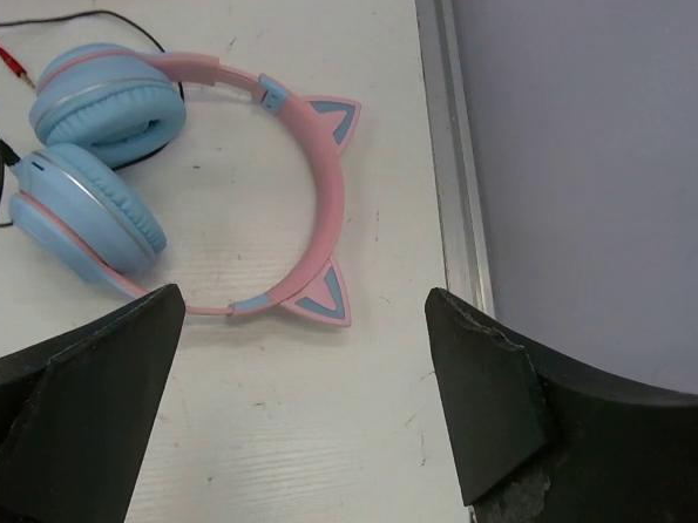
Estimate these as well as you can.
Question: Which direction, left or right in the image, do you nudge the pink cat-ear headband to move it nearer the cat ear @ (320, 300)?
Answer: right

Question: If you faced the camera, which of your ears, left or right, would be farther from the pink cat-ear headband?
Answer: left

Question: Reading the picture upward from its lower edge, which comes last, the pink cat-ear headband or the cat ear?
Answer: the pink cat-ear headband

